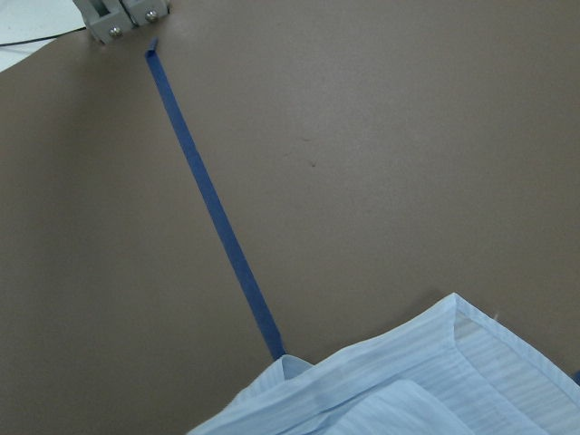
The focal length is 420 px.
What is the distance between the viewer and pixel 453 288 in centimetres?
24.9

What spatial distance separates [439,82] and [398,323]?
0.17 meters

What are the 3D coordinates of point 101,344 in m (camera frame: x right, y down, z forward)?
(-0.120, 0.081, 0.265)

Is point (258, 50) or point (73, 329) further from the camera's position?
point (258, 50)

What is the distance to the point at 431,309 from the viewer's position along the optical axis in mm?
246

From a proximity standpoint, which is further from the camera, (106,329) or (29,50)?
(29,50)

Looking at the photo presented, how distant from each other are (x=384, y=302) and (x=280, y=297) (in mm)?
63

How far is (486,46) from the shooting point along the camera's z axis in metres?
0.31

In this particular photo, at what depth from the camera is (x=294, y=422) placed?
229mm

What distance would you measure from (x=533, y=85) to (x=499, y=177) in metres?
0.08

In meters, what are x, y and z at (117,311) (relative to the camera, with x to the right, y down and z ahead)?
(-0.112, 0.062, 0.271)

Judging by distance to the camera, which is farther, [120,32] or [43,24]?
[43,24]

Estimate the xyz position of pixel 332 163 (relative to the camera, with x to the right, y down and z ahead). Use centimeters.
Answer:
(2.8, -3.6, 28.9)

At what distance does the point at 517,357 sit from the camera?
0.23 meters

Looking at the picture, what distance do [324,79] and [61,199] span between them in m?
0.21

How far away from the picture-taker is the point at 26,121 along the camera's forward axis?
34.0 cm

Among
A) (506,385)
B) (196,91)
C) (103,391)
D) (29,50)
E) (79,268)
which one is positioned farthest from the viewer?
(29,50)

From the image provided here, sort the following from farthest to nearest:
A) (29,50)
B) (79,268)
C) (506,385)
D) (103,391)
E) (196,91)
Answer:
(29,50)
(196,91)
(79,268)
(103,391)
(506,385)

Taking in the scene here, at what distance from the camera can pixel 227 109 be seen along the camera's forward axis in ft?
1.04

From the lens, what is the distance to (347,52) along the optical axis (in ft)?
1.05

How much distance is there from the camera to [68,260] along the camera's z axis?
11.38 inches

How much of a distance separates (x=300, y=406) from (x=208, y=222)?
0.13m

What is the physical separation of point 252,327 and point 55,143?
216 mm
